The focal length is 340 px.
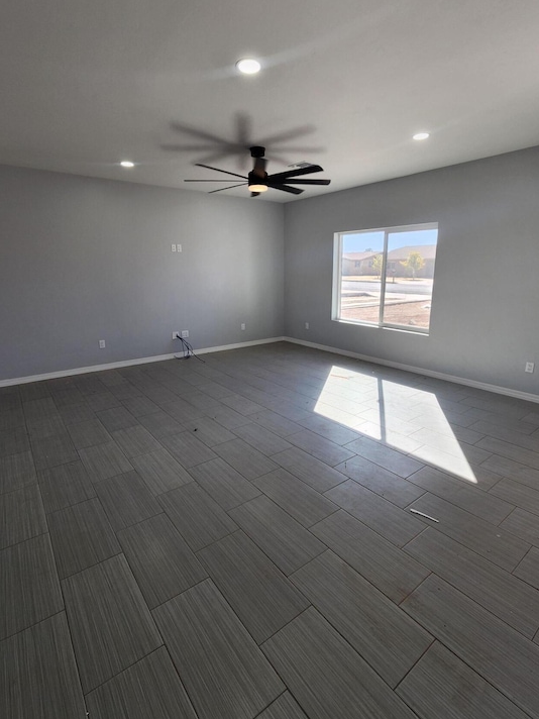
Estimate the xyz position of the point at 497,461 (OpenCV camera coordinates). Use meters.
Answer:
(1.74, 0.78, 2.69)

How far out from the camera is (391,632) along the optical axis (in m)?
1.45

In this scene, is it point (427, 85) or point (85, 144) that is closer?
point (427, 85)

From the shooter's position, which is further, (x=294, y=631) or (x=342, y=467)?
(x=342, y=467)

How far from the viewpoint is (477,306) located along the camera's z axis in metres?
4.11

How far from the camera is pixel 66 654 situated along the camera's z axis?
134cm

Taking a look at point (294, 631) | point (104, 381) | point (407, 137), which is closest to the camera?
point (294, 631)

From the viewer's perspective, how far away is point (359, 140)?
10.6ft

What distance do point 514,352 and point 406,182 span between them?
2566mm

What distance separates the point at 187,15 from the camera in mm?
1584

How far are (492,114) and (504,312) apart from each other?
2.07 m

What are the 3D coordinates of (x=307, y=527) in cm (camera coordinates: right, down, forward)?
(21, 97, 201)

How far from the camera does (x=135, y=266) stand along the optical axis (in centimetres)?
487

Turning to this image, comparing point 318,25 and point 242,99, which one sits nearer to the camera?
point 318,25

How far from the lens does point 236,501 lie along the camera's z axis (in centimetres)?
221

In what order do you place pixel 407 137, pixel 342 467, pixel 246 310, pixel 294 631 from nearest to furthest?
pixel 294 631
pixel 342 467
pixel 407 137
pixel 246 310

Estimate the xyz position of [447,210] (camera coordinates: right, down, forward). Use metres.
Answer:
(2.20, -1.85, 4.18)

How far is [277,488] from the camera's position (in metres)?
2.34

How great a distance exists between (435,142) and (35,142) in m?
3.92

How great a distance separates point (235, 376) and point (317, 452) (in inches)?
84.2

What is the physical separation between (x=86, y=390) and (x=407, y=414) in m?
3.71

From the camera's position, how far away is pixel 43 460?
2.63 meters

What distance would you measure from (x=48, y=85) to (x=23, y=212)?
2372mm
